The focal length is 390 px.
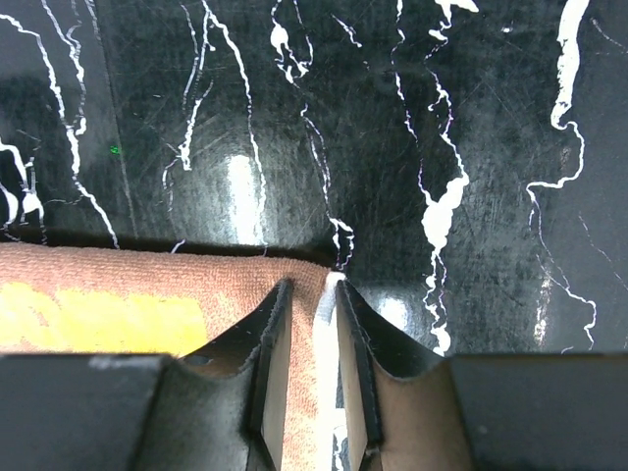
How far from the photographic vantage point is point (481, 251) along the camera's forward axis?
0.473 ft

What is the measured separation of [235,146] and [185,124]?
2.1cm

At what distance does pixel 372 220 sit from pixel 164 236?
0.09 metres

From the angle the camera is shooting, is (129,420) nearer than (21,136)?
Yes

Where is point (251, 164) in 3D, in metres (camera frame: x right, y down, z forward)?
(-0.025, -0.029, 0.147)

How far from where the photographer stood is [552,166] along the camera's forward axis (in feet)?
0.43

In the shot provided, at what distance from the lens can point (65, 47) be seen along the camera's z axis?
143mm

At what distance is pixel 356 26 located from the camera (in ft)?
0.41

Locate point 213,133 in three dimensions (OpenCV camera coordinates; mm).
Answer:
(-40, -40, 145)

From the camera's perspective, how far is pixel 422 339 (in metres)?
0.16

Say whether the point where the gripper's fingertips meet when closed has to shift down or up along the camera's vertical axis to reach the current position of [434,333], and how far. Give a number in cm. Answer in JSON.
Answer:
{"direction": "down", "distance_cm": 1.9}

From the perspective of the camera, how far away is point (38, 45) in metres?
0.14

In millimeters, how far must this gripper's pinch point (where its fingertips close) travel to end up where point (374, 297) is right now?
27

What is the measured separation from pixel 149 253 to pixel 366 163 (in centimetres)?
9.8

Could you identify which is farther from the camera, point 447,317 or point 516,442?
point 447,317

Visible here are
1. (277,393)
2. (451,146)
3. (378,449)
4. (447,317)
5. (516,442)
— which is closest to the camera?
(516,442)

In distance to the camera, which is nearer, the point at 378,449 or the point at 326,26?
the point at 378,449

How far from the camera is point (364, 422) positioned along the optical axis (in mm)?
79

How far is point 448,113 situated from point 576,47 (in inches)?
1.63

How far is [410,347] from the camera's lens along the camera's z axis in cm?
8.3

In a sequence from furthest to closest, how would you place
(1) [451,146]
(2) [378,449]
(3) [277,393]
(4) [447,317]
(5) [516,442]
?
(4) [447,317], (1) [451,146], (3) [277,393], (2) [378,449], (5) [516,442]

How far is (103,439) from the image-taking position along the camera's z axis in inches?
1.19

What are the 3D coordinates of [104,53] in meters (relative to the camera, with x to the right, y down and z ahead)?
(-0.080, -0.069, 0.142)

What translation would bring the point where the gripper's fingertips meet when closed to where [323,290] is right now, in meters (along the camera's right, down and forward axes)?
(0.004, 0.001, 0.003)

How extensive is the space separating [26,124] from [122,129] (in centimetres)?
4.3

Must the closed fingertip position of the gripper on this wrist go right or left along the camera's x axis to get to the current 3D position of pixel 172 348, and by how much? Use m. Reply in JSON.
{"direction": "left", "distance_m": 0.063}

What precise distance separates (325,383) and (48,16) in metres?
0.18
